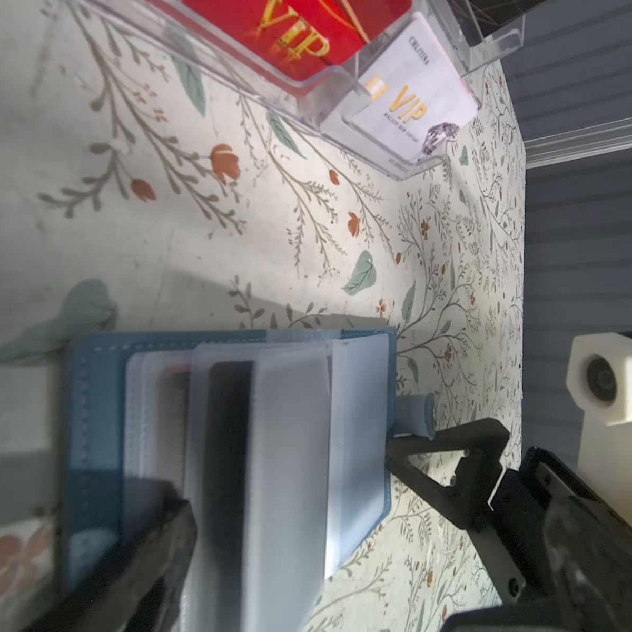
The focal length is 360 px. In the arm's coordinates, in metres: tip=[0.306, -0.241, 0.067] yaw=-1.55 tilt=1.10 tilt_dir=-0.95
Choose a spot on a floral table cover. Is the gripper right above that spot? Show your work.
Floral table cover: pixel (88, 194)
Where the gripper would land: (270, 493)
Error right in the picture ≈ -0.044 m
Error up in the picture ≈ 0.078 m
Picture right, in the arm's axes = (cos(yaw), sin(yaw)) = (cos(-1.55), sin(-1.55)) = (0.021, -1.000)
Picture up, in the arm's axes = (-sin(yaw), cos(yaw)) = (1.000, 0.021)
Move = error right · picture right + error up · picture up = -0.044 · (0.021, -1.000) + 0.078 · (1.000, 0.021) = (0.077, 0.046) m
Goal = tip + move = (0.306, -0.241) + (0.077, 0.046) = (0.383, -0.195) m
Length of the move = √(0.077² + 0.046²) = 0.090 m
Lined up (within 0.02 m)? 0.090 ≥ 0.02, so no
